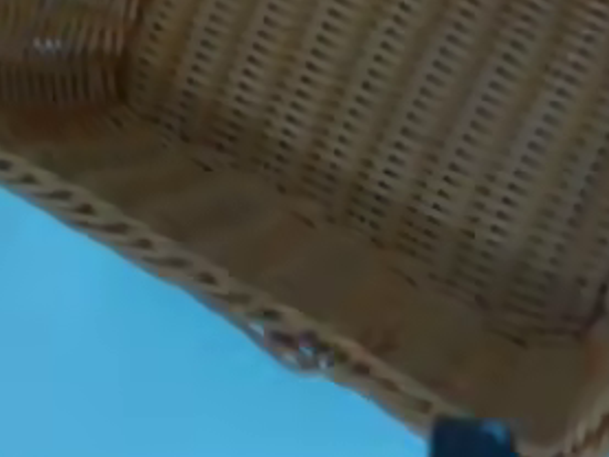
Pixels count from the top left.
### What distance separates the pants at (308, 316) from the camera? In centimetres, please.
not visible

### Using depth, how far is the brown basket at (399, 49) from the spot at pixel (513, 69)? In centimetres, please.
5.0 centimeters

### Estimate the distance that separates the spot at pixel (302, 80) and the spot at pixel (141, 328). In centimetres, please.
13.6 centimeters

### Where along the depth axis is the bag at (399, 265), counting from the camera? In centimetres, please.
not in frame

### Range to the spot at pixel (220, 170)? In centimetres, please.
57.0 centimeters

